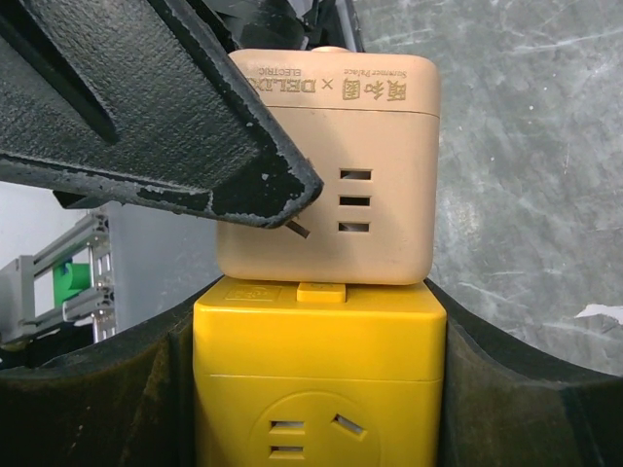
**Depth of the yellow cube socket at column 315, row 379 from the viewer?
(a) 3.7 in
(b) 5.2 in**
a

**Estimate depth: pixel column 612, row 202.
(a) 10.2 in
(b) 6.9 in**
a

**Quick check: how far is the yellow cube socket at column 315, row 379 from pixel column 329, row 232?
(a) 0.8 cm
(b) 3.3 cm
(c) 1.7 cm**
b

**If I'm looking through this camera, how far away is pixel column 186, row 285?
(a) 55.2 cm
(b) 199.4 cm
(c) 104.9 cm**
a

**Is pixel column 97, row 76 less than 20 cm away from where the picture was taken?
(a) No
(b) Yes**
b

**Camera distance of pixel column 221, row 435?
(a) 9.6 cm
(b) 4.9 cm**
a

